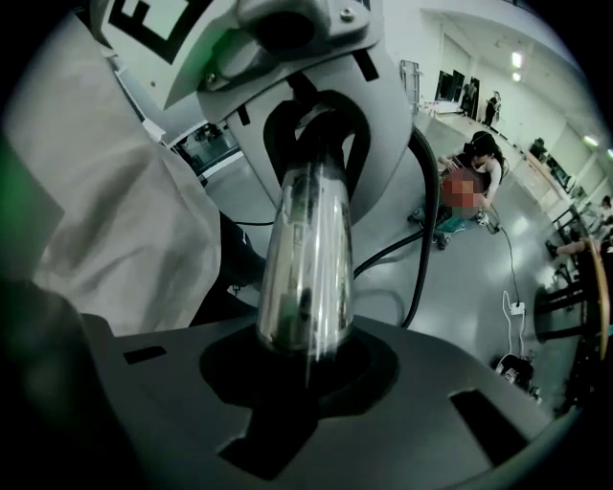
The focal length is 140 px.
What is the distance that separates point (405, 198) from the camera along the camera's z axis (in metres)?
1.100

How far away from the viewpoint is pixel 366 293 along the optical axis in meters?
0.826

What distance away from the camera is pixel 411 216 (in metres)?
0.972

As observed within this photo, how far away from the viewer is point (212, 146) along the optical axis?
1.670 meters

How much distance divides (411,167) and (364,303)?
1.523 metres

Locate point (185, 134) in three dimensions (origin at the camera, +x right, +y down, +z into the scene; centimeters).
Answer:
(-153.1, -137.0, 131.4)

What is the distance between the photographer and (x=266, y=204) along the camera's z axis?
1.302 meters

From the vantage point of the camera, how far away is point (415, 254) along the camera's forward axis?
87.2cm

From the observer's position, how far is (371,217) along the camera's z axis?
1.062 meters

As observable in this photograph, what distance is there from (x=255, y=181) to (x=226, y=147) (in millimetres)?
966

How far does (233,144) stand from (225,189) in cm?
86.9

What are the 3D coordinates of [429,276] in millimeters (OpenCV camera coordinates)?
(855, 247, 781)

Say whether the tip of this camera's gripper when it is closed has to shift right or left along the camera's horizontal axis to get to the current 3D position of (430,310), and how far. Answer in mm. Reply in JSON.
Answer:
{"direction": "right", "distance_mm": 811}

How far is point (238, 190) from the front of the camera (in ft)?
4.888

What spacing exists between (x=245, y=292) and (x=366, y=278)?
81.2cm

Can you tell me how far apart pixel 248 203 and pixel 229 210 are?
220 millimetres

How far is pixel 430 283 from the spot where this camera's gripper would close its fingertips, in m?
1.100

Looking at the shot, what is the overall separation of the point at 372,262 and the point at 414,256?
1.056ft

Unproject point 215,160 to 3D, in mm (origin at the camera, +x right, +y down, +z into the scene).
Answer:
(-1290, -1165, 1780)

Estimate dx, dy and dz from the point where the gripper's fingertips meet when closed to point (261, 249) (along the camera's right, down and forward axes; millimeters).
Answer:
(-312, 21, 966)

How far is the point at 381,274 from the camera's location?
33.80 inches
